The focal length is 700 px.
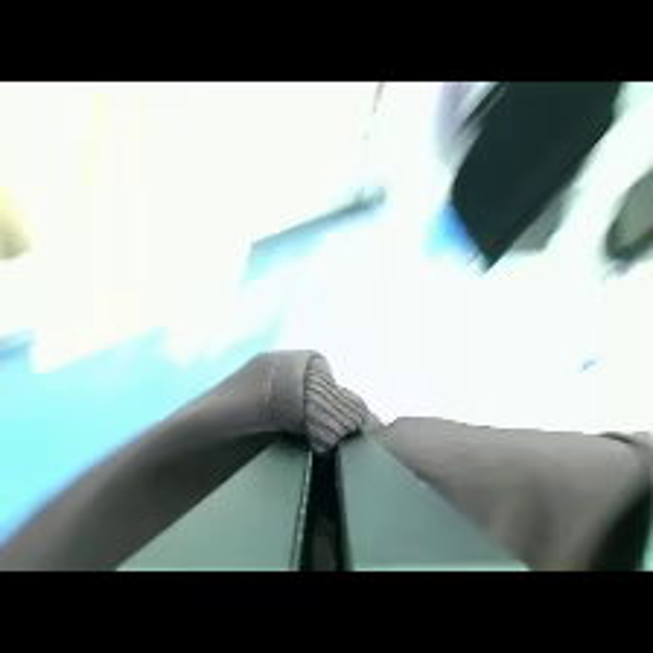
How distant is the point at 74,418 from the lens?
791mm

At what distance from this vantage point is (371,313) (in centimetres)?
92.4

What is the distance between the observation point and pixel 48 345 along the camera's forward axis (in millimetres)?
870

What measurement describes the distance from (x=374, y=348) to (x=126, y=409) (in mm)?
309

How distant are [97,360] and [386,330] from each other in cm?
36.2

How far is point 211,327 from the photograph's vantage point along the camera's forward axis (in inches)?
35.36

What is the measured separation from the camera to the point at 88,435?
2.540 feet

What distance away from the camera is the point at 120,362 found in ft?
2.797

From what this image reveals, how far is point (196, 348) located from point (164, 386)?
7.0 cm

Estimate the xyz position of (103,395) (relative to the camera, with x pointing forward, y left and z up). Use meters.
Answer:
(0.816, 0.234, -0.067)

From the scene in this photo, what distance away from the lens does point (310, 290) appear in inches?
37.61

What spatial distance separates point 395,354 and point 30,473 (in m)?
0.440

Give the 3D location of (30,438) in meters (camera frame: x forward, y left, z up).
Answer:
(0.770, 0.301, -0.111)

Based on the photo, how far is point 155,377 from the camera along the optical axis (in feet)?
2.745

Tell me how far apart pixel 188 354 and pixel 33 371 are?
0.184 metres

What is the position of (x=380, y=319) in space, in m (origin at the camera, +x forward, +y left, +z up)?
(0.915, -0.099, 0.024)

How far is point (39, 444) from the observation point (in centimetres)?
76.4
